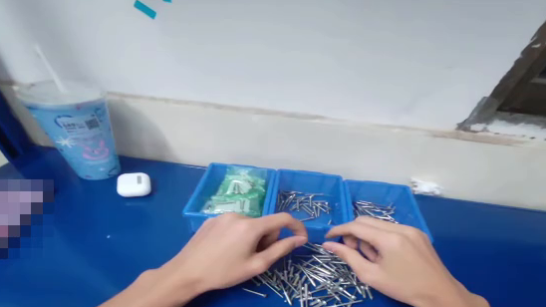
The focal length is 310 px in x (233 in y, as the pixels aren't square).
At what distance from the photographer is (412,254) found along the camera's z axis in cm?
24.8

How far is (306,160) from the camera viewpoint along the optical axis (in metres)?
0.533

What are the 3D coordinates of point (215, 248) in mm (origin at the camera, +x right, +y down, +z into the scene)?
(-50, 105, 252)

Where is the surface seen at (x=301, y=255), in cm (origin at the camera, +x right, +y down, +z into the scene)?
(3.4, 15.6, 34.4)

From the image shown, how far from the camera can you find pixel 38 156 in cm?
54.5

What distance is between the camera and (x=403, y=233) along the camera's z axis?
265 mm

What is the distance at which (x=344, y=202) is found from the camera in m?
0.392

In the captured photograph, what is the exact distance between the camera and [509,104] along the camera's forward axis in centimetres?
49.3

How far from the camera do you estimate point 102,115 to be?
1.418 feet

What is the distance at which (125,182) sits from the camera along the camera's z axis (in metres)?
0.448

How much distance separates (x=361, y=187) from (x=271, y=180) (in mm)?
131

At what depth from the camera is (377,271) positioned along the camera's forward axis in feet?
0.849

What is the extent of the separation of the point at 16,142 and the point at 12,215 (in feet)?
0.679

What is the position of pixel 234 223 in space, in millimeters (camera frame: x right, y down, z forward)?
(-34, 80, 268)
